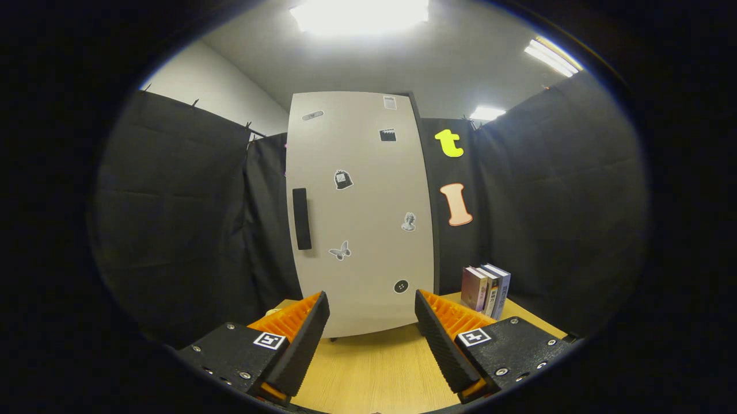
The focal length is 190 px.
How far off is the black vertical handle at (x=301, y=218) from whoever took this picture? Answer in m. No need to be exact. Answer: ~0.35 metres
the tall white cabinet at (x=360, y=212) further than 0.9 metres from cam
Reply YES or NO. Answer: NO
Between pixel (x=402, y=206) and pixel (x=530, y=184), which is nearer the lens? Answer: Pixel (x=402, y=206)
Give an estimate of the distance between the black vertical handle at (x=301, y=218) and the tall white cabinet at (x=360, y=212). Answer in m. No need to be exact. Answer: ~0.12 metres
